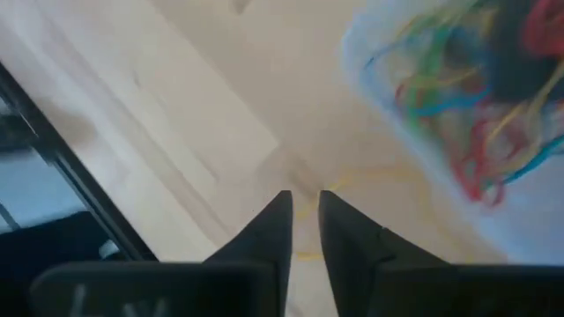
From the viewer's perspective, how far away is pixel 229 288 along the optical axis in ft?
0.117

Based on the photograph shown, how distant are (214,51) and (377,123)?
14.7cm

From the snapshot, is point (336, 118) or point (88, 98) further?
point (88, 98)

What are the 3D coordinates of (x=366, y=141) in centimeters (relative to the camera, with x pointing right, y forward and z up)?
(6.2, 21.1, 1.2)

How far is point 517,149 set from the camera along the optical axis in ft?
0.585

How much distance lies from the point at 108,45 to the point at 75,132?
4.24 inches

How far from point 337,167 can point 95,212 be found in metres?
0.271

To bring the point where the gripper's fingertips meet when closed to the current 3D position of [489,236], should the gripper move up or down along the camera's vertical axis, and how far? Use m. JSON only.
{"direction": "down", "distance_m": 0.034}

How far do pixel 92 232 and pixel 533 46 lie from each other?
42.6cm

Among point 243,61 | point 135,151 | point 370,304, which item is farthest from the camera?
point 135,151

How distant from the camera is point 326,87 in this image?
21.5 centimetres

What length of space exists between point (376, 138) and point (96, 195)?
29.5cm

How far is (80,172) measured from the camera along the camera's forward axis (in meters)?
0.317

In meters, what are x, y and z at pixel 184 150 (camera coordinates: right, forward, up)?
(-0.091, 0.269, 0.007)

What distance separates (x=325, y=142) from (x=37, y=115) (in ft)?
1.083

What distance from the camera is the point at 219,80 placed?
9.66 inches

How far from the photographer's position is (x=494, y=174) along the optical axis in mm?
185

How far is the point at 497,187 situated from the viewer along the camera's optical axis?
0.185 m

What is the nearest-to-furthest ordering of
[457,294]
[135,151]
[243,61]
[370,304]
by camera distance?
[457,294] < [370,304] < [243,61] < [135,151]

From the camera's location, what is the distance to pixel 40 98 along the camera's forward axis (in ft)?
1.083

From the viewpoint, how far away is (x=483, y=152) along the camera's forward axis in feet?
0.607

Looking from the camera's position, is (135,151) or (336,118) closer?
(336,118)

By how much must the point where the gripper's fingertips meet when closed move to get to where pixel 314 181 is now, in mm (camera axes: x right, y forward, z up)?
(15, 120, 0)

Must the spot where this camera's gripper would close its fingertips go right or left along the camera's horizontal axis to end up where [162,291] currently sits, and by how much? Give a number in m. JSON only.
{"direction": "left", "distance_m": 0.026}

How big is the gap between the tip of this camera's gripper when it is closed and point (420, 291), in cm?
6.3

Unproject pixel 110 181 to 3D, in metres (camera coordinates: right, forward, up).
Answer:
(-0.186, 0.309, -0.026)
